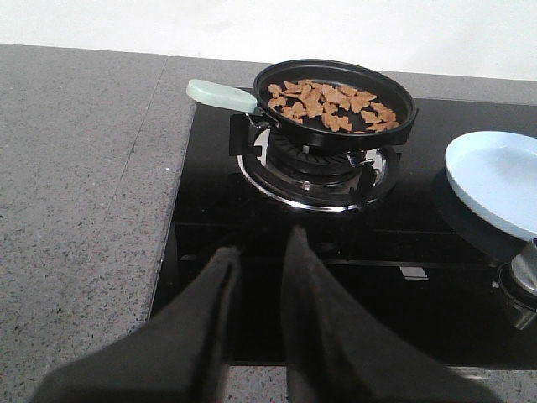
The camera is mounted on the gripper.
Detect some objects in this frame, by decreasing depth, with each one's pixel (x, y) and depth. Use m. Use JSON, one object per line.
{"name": "white plate", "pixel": [494, 174], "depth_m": 0.480}
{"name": "brown food piece", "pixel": [347, 91], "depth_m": 0.473}
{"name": "brown food piece", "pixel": [291, 88], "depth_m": 0.462}
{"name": "brown food piece", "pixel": [275, 90], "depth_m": 0.454}
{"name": "brown food piece", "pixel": [361, 100], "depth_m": 0.453}
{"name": "brown food piece", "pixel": [306, 90], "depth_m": 0.452}
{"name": "brown food piece", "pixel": [331, 95], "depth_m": 0.441}
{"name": "brown food piece", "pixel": [281, 101], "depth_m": 0.439}
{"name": "brown food piece", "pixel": [387, 115], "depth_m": 0.435}
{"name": "brown food piece", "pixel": [330, 108], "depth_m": 0.427}
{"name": "brown food piece", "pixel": [367, 117], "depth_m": 0.426}
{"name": "brown food piece", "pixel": [313, 109], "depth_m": 0.425}
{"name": "brown food piece", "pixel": [298, 109], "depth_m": 0.425}
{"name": "brown food piece", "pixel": [379, 127], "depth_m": 0.411}
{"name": "brown food piece", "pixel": [343, 122], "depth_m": 0.410}
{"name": "black gas stove", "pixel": [388, 223], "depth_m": 0.409}
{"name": "brown food piece", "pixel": [330, 121], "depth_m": 0.408}
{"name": "black frying pan", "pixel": [311, 133], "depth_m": 0.363}

